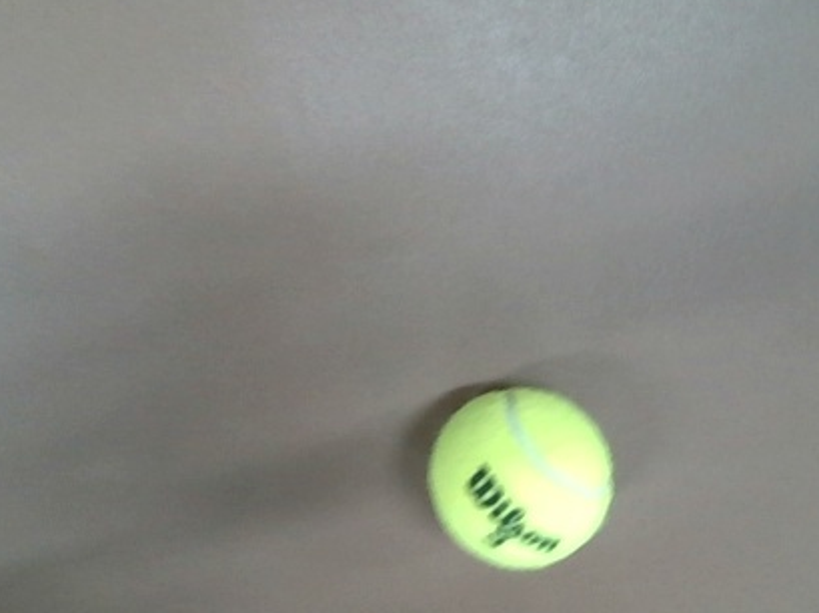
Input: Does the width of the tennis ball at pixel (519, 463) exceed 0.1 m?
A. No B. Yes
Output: A.
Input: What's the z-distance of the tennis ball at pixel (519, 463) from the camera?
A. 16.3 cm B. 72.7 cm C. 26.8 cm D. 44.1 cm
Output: C.
